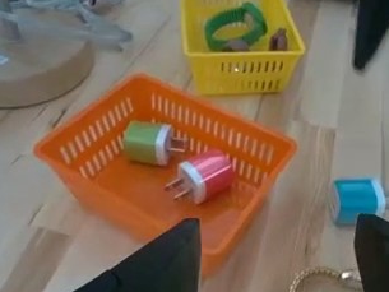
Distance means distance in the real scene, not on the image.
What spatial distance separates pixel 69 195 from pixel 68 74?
0.140 meters

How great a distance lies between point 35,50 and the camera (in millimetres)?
430

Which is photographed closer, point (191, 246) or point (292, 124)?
point (191, 246)

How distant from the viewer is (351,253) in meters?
0.292

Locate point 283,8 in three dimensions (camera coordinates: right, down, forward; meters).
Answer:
(0.096, -0.147, 0.438)

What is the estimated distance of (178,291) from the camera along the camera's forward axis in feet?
0.265

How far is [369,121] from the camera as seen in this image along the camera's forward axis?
39.5cm

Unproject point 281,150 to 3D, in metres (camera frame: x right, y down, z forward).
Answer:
(0.065, 0.003, 0.302)

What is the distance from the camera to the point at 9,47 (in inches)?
17.06

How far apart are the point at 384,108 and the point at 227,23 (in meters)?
0.198

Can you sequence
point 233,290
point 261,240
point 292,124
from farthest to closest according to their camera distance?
point 292,124, point 261,240, point 233,290

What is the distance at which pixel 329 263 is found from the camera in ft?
0.942

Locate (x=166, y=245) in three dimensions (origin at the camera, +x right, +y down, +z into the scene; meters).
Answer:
(-0.005, 0.020, 0.085)

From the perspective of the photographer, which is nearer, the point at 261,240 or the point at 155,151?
the point at 261,240

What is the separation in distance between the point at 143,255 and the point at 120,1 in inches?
21.37

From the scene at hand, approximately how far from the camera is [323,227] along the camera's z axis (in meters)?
0.309

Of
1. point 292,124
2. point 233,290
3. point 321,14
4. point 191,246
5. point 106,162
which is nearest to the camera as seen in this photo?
point 191,246

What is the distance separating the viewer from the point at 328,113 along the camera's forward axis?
0.406m

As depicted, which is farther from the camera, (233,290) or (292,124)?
(292,124)

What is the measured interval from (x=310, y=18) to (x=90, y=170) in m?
0.365

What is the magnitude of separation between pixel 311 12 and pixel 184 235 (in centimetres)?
53.2

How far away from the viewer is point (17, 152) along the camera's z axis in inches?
14.83

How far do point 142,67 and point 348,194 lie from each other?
0.889 feet
